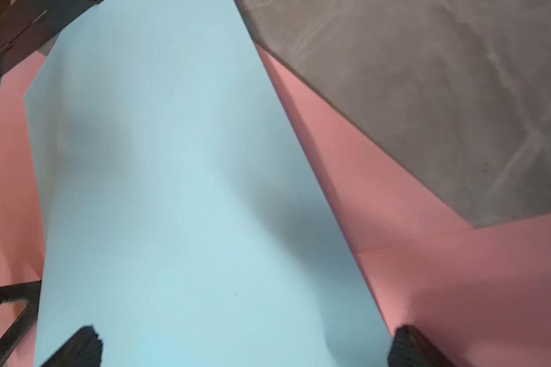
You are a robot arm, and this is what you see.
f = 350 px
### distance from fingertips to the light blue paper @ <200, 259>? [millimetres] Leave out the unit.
61

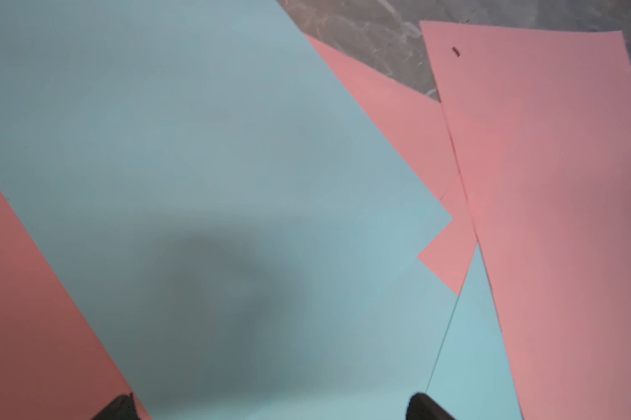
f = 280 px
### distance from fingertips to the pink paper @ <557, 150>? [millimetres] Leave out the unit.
288

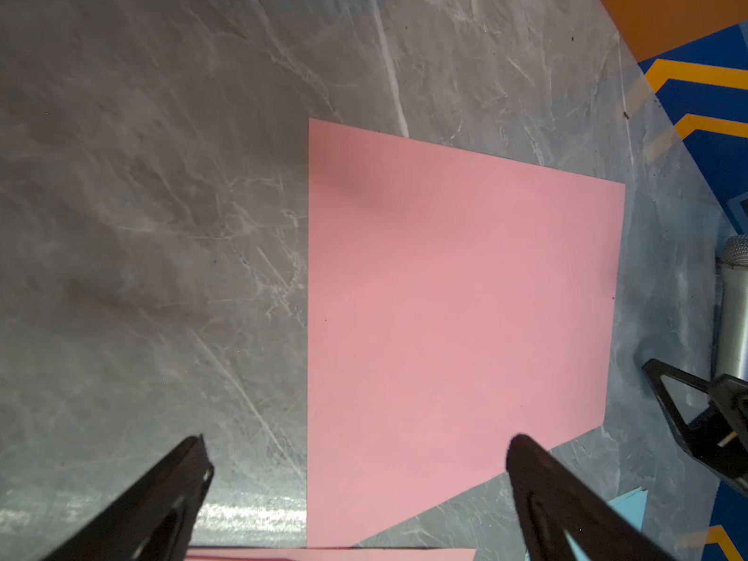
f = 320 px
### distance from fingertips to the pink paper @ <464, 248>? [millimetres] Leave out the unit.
137

